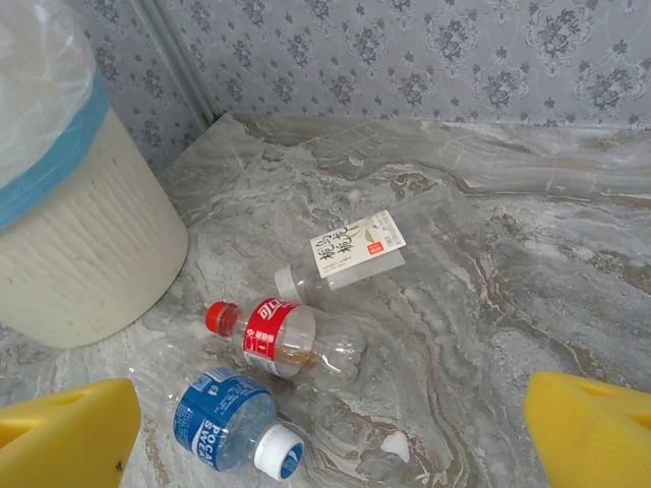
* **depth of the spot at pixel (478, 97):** 52 cm
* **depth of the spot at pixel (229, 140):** 68 cm
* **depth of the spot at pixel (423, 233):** 42 cm
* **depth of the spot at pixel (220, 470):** 27 cm
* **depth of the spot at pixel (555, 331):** 31 cm
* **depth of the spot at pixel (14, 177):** 29 cm
